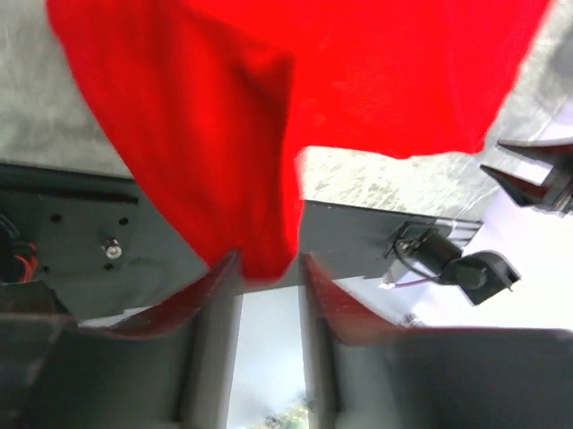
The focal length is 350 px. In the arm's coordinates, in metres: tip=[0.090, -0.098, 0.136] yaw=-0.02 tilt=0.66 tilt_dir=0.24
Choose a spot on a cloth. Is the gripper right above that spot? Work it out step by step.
Cloth: pixel (209, 93)
Spot straight below the gripper: (198, 179)
Error right in the image ~ 0.023 m
Error up in the image ~ 0.035 m
Image right, in the arm's axes = (cos(yaw), sin(yaw)) = (cos(-0.02), sin(-0.02)) = (1.000, -0.020)
Image up, in the arm's axes = (-sin(yaw), cos(yaw)) = (0.020, 1.000)
Move = error right * image right + error up * image up = 0.023 * (1.000, -0.020) + 0.035 * (0.020, 1.000) = (0.024, 0.035) m
Target = tip + move = (0.090, -0.098) + (0.024, 0.035) = (0.114, -0.063) m
Length of the move = sqrt(0.024**2 + 0.035**2) = 0.042 m
Lined up (within 0.02 m)? 0.042 >= 0.02, so no
